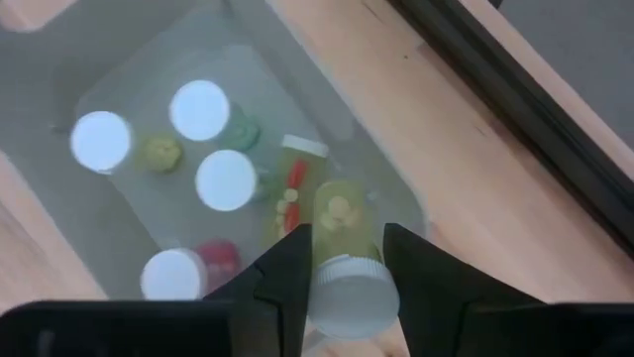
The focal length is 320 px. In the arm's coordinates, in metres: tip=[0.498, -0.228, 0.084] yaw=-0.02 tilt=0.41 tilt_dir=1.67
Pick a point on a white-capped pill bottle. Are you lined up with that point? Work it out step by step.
White-capped pill bottle: at (349, 273)
Spot straight below the gripper: (348, 234)
Offset right in the image ≈ -0.001 m
Offset up in the image ≈ -0.006 m
Image right, in the arm's axes = (cos(yaw), sin(yaw)) = (cos(-0.02), sin(-0.02)) = (1.000, -0.020)
Image up, in the arm's axes = (-sin(yaw), cos(yaw)) = (0.020, 1.000)
Move = offset right · image right + offset up · image up = -0.001 · (1.000, -0.020) + (-0.006) · (0.020, 1.000) = (-0.001, -0.006) m
Goal = tip + move = (0.498, -0.228) + (-0.001, -0.006) = (0.497, -0.234) m
Length of the move = √((-0.001)² + (-0.006)²) = 0.006 m
Lined up (within 0.02 m)? 0.006 < 0.02, so yes
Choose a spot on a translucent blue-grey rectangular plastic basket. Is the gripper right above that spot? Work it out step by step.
Translucent blue-grey rectangular plastic basket: at (89, 80)
Spot straight below the gripper: (348, 234)
Offset right in the image ≈ -0.158 m
Offset up in the image ≈ 0.085 m
Image right, in the arm's axes = (cos(yaw), sin(yaw)) = (cos(-0.02), sin(-0.02)) = (1.000, -0.020)
Image up, in the arm's axes = (-sin(yaw), cos(yaw)) = (0.020, 1.000)
Move = offset right · image right + offset up · image up = -0.158 · (1.000, -0.020) + 0.085 · (0.020, 1.000) = (-0.156, 0.088) m
Goal = tip + move = (0.498, -0.228) + (-0.156, 0.088) = (0.342, -0.140) m
Length of the move = √((-0.156)² + 0.088²) = 0.179 m
Lined up (within 0.02 m)? 0.179 ≥ 0.02, so no
